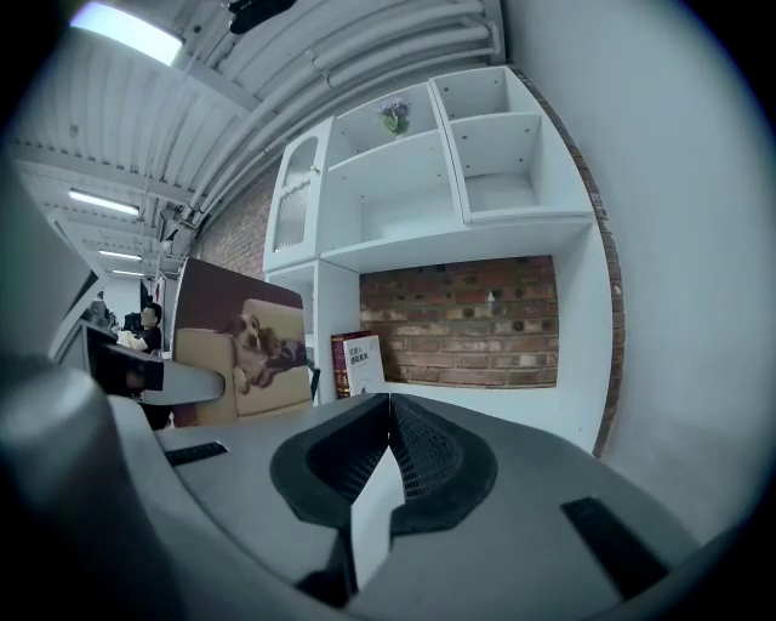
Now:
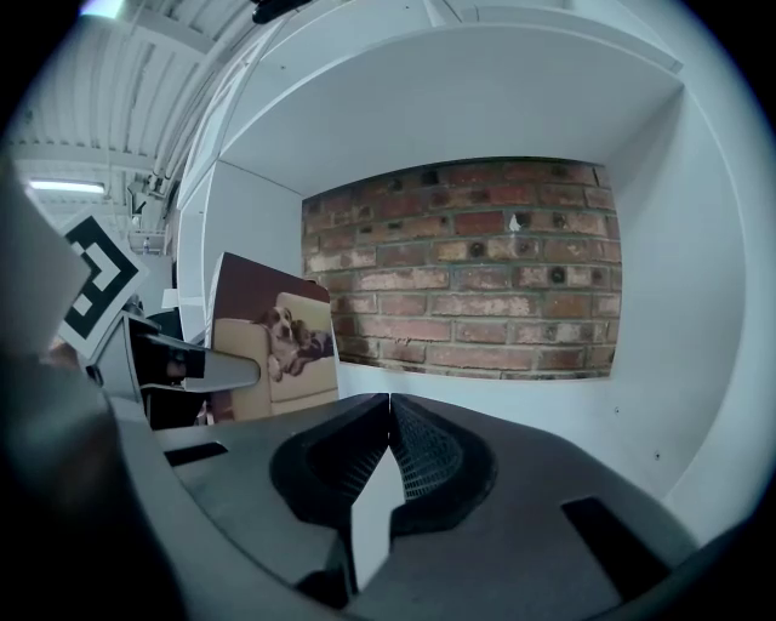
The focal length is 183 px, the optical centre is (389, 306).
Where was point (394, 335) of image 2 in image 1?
[418, 364]
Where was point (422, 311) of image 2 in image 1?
[436, 349]
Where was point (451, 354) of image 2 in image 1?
[454, 375]
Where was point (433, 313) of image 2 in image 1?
[442, 350]
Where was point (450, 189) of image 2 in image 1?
[453, 275]
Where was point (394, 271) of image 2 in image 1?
[419, 324]
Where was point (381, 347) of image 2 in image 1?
[409, 372]
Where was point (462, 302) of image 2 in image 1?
[460, 344]
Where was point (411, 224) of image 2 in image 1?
[429, 296]
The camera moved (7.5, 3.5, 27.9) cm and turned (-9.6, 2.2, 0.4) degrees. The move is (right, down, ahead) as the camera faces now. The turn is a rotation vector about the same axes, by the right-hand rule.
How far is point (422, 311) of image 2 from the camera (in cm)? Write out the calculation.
Same point in image 1: (436, 349)
Lens distortion: small
Without the rotation = (436, 349) rotated by (9.6, -2.2, -0.4) degrees = (428, 317)
Disparity in x = 428 - 422 = 6 px, too small to triangulate
Depth ~ 41.5 cm
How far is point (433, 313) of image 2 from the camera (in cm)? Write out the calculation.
Same point in image 1: (442, 350)
Lens distortion: small
Without the rotation = (442, 350) rotated by (9.6, -2.2, -0.4) degrees = (433, 318)
Disparity in y = 318 - 313 = 5 px, too small to triangulate
Depth ~ 40.6 cm
